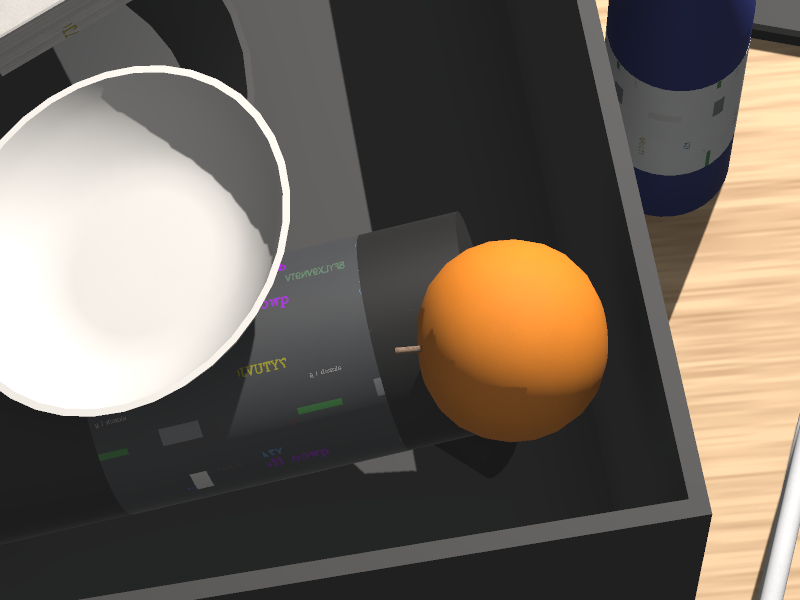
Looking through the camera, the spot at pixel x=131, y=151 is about 4.2 ft away.
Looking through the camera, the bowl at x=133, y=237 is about 4.1 ft away.
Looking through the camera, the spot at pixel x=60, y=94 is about 4.2 ft away.
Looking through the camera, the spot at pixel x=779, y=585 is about 3.9 ft away.
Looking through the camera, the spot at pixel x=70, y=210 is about 4.2 ft away.
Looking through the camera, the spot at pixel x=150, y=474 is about 4.1 ft away.
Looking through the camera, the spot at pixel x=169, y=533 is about 4.5 ft away.
